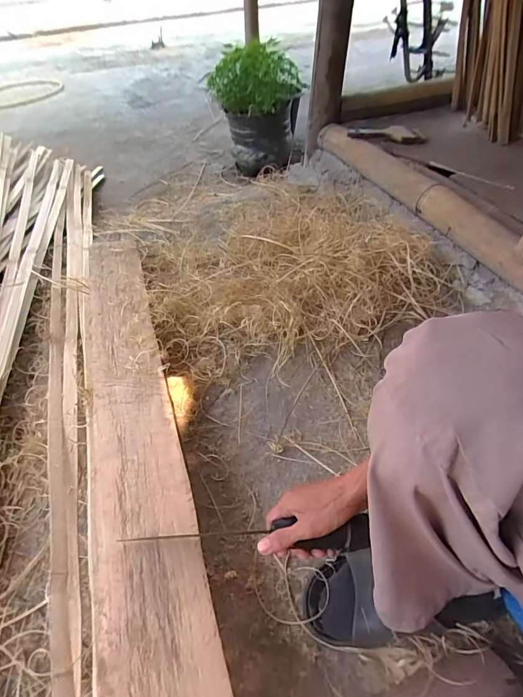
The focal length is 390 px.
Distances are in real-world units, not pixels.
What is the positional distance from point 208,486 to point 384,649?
32.2 centimetres

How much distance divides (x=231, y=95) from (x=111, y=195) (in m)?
0.535

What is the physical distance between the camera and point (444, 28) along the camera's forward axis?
125.7 cm

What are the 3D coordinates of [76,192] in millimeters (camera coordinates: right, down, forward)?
(-612, -516, 1297)

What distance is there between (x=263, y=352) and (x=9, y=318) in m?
0.543

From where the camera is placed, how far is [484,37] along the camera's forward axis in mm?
1126

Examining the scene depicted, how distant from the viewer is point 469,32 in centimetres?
120.1

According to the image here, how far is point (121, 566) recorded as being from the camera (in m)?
0.471

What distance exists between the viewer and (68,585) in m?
0.493

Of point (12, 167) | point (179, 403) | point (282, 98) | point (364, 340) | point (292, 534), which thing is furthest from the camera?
point (282, 98)

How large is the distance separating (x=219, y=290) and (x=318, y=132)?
69.1 cm

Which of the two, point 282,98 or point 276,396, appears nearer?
point 276,396

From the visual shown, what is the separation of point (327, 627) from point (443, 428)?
425 millimetres

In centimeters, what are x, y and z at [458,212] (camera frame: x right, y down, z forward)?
(42.7, -29.4, 84.9)

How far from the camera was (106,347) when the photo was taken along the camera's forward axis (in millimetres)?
743

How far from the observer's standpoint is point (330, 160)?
120.8 cm

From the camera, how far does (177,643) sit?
41.8cm

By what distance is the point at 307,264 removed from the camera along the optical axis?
2.817ft

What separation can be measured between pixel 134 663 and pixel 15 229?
106.2 cm

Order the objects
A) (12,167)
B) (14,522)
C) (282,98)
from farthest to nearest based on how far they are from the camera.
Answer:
(282,98) → (12,167) → (14,522)

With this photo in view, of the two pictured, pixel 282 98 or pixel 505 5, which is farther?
pixel 282 98

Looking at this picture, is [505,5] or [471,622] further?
[505,5]

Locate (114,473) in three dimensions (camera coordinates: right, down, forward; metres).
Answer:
(-0.210, 0.179, 0.562)
